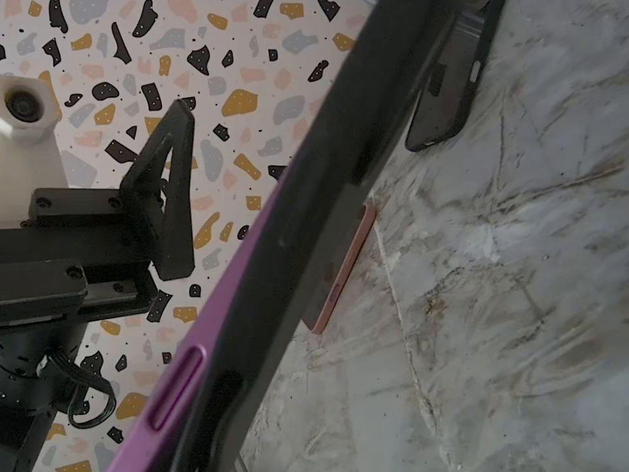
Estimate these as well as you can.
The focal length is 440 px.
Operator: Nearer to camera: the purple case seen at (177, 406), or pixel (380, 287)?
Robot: The purple case seen at (177, 406)
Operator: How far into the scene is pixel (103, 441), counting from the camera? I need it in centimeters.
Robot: 63.3 centimeters
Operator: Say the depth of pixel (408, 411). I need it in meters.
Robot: 0.347 meters
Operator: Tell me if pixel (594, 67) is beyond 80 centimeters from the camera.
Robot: No
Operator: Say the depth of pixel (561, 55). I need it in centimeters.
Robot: 36.8 centimeters
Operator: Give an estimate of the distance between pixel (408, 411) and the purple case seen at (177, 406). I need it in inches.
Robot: 11.6 inches
